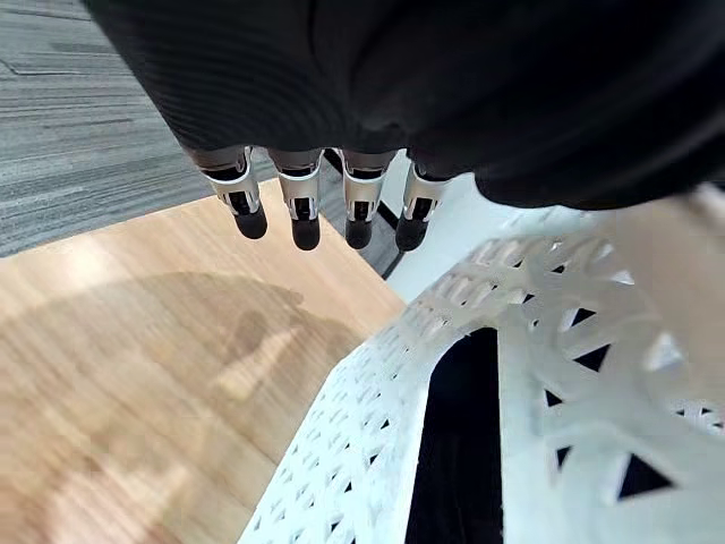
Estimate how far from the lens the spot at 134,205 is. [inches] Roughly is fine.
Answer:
About 27 in.
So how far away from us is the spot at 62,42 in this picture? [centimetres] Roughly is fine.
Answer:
About 79 cm.
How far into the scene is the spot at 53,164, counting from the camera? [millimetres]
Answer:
About 638 mm.
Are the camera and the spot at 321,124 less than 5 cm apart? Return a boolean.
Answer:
False
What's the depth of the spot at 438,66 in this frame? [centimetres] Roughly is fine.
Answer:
About 4 cm.
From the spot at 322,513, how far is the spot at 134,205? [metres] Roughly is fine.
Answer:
About 0.80 m.
